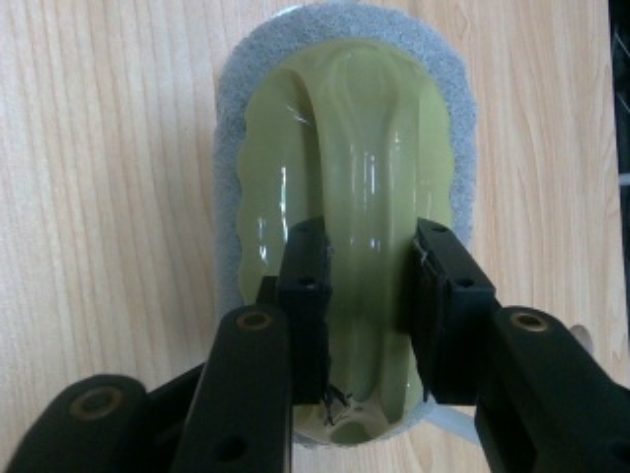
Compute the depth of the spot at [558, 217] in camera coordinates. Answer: around 0.319 meters
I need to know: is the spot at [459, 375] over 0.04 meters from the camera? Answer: yep
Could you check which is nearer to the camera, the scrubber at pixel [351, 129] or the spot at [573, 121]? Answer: the scrubber at pixel [351, 129]
